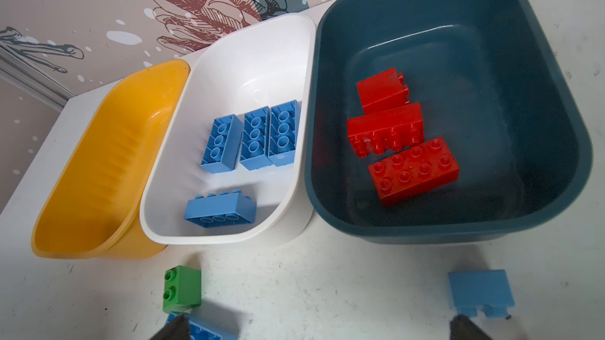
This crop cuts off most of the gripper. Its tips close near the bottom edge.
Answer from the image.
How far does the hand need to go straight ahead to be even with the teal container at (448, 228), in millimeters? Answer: 53 mm.
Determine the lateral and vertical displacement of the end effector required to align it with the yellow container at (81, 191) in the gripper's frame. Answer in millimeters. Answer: Left: 303 mm; down: 77 mm.
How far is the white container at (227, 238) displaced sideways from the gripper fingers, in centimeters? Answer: Left: 6.6 cm.
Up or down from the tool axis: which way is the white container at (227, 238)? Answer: Down.
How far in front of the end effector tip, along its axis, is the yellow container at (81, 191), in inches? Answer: 9.2 in.
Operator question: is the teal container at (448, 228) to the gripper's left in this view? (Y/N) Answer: N.
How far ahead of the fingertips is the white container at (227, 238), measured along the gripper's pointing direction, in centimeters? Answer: 9.2 cm.
